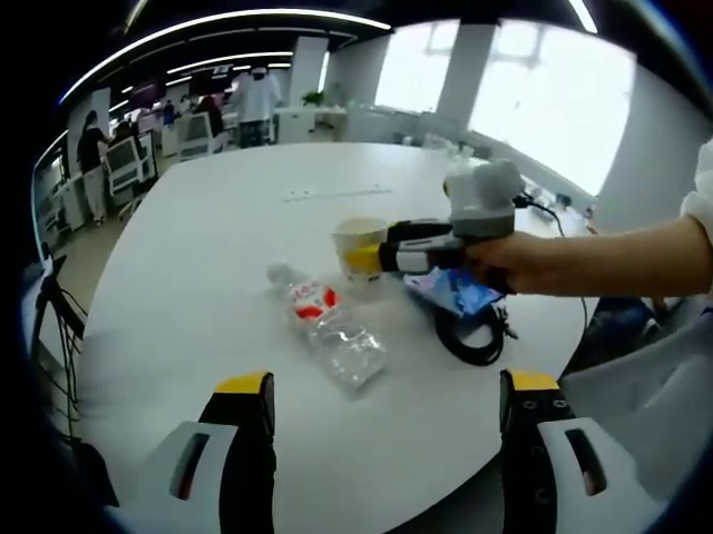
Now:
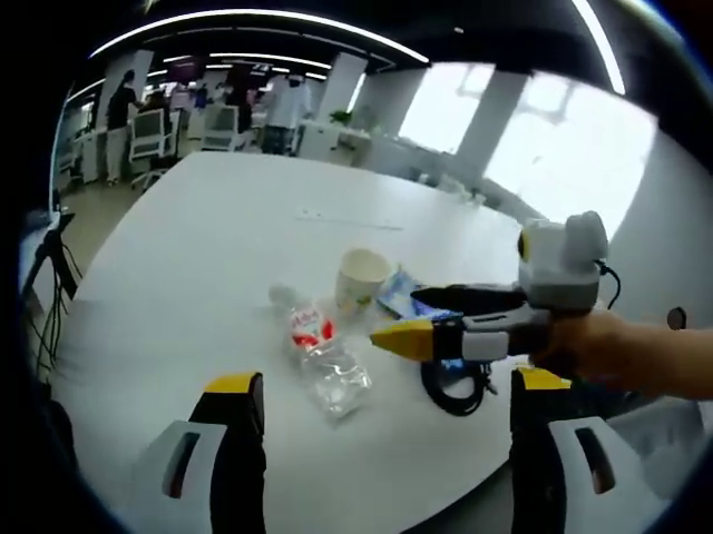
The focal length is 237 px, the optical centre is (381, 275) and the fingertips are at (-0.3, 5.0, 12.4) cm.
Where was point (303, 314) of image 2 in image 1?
[302, 287]
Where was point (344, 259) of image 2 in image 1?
[339, 230]
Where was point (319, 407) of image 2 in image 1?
[335, 380]
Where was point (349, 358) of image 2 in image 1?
[356, 323]
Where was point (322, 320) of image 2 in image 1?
[323, 290]
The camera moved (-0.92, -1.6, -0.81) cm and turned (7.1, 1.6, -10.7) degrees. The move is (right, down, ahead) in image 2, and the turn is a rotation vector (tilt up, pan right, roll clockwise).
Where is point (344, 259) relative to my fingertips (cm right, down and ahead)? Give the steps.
Match in image 1: (339, 230)
Lens distortion: too large to triangulate
Depth by eye ≈ 30.4 cm
Right of the camera = (x - centre x) · depth / focal length = (344 - 381) · 30.4 / 237 = -4.7 cm
Down from the camera = (y - centre y) · depth / focal length = (259 - 275) · 30.4 / 237 = -2.1 cm
From the fingertips = (right, down, depth) - fingertips = (-4.7, -2.1, 30.4) - (-0.3, 5.0, 12.4) = (-4.4, -7.1, 18.0) cm
If I closed now, would that point be between the fingertips? no
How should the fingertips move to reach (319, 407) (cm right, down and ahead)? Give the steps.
Match in image 1: (335, 380)
Lens distortion: too large to triangulate
Depth by eye ≈ 21.6 cm
Right of the camera ≈ -6.5 cm
Down from the camera ≈ 14.0 cm
From the fingertips = (right, down, depth) - fingertips = (-6.5, 14.0, 21.6) - (-0.3, 5.0, 12.4) = (-6.2, 9.0, 9.2) cm
If I closed now, would that point be between the fingertips? no
